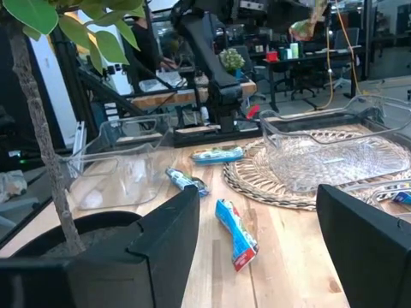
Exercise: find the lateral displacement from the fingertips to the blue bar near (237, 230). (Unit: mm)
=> Left: 11 mm.
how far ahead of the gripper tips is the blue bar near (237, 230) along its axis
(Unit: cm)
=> 19.2 cm.
